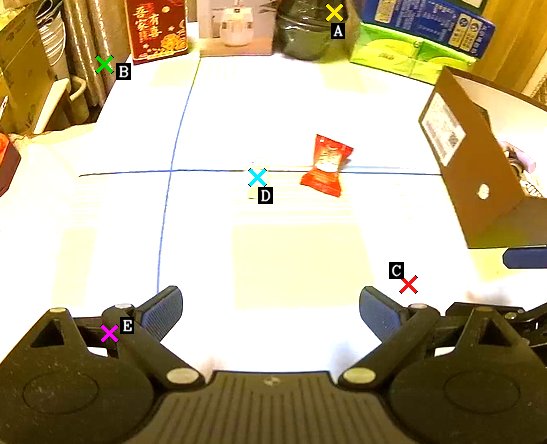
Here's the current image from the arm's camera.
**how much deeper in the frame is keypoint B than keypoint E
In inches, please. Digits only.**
44.8

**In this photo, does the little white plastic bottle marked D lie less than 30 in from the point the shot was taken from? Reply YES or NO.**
YES

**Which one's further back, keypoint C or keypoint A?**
keypoint A

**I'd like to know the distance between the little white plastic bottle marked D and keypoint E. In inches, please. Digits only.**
10.3

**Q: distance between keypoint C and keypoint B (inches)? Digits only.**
63.5

